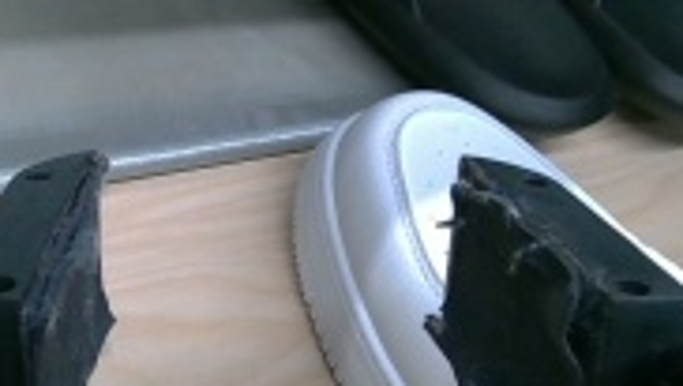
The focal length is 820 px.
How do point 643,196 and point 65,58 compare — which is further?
point 643,196

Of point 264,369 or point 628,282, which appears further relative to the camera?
point 264,369

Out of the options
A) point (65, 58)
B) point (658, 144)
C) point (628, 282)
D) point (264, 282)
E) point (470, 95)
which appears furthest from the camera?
point (658, 144)

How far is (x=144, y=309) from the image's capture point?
0.25m

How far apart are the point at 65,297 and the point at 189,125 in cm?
22.3

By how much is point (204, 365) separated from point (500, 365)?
0.550ft

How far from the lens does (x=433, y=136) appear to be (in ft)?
0.86

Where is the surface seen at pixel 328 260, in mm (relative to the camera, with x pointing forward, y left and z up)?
(256, 5, -21)

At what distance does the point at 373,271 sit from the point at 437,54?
127mm

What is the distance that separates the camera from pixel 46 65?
0.29m

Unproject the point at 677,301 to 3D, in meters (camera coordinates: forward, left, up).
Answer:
(0.077, -0.029, -0.010)

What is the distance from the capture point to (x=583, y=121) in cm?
34.3

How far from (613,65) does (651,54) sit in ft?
0.05

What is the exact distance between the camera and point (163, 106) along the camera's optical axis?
0.984ft

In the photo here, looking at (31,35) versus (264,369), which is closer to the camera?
(264,369)

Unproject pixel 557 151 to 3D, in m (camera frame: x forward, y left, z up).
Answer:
(0.377, -0.092, 0.018)

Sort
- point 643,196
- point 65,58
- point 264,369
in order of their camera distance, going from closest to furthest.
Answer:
point 264,369 < point 65,58 < point 643,196

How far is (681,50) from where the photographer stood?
39.0 cm

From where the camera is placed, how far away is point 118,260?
0.26 m

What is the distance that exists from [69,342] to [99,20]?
0.26 meters

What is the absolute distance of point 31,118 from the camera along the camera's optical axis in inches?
10.82

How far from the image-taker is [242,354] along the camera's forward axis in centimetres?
25.5

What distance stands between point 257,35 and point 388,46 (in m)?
0.06
